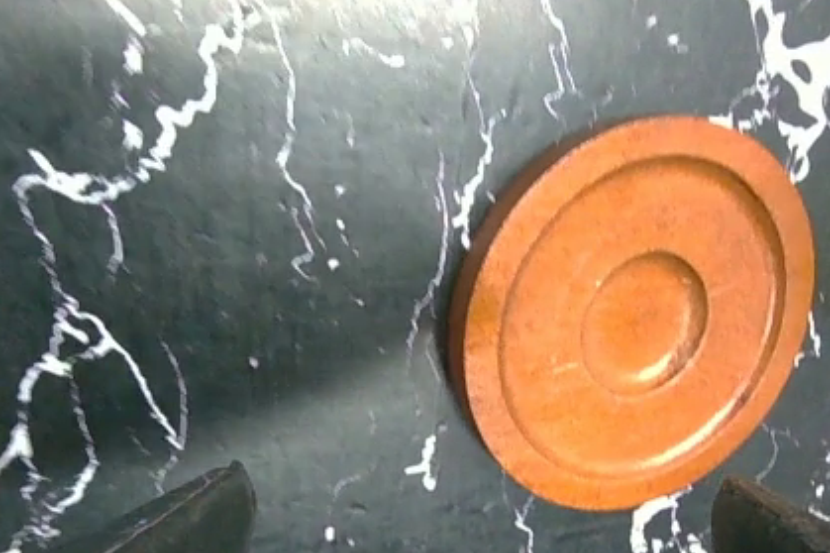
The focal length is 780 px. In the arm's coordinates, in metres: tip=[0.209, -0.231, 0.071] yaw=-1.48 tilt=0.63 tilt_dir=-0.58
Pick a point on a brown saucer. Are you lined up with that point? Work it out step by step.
Brown saucer: pixel (630, 298)
Going straight down, the gripper lands at: (388, 388)
Gap right in the picture: about 0.067 m
Gap up in the picture: about 0.018 m
Picture right, in the arm's axes = (cos(yaw), sin(yaw)) = (cos(-1.48), sin(-1.48)) = (0.091, -0.996)
Picture up, in the arm's axes = (-sin(yaw), cos(yaw)) = (0.996, 0.091)
Move = gap right * picture right + gap up * picture up = 0.067 * (0.091, -0.996) + 0.018 * (0.996, 0.091) = (0.024, -0.065) m
New position = tip + move = (0.209, -0.231) + (0.024, -0.065) = (0.233, -0.296) m
Length of the move = sqrt(0.024^2 + (-0.065)^2) = 0.069 m
Lined up (within 0.02 m)? 0.069 >= 0.02, so no
